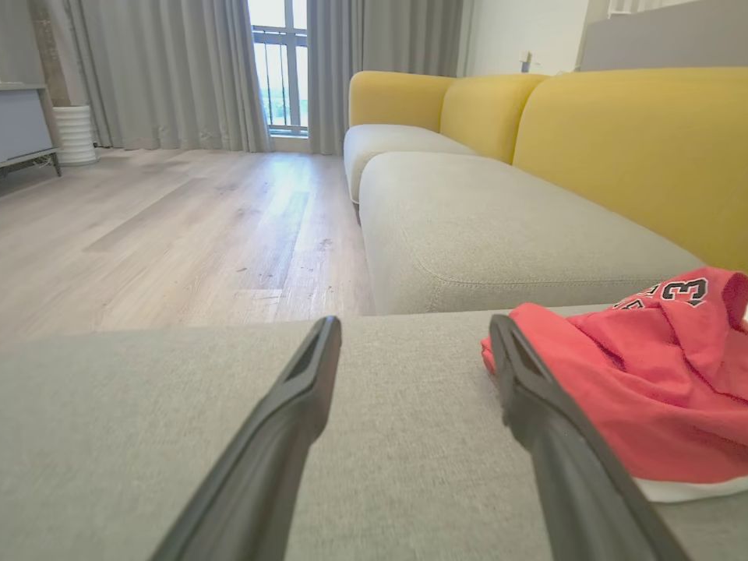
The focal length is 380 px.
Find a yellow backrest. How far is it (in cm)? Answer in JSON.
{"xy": [716, 164], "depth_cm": 70.6}
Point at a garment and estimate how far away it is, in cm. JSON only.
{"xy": [693, 389], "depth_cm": 21.2}
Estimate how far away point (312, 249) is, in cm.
145.3
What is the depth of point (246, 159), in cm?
294.2
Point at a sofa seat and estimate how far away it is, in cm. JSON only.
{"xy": [491, 226], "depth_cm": 67.3}
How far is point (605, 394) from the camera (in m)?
0.20
